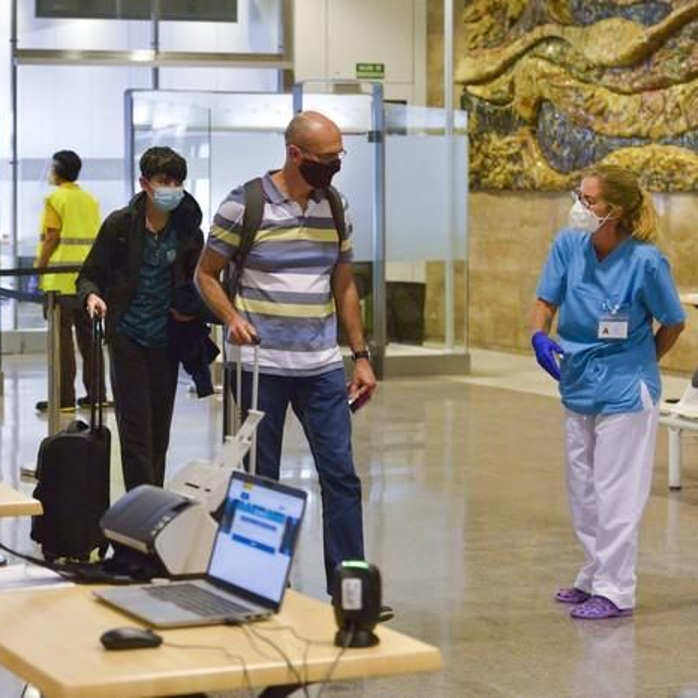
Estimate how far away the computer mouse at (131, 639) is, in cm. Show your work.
Edge pixels: (99, 639), (162, 639)
Real size ≈ 10.9 cm
Size in pixels = 162 - 99 = 63 px
Focal length ≈ 2510 px
Depth = focal length · real size / size in pixels = 2510 · 10.9 / 63 = 434.3 cm
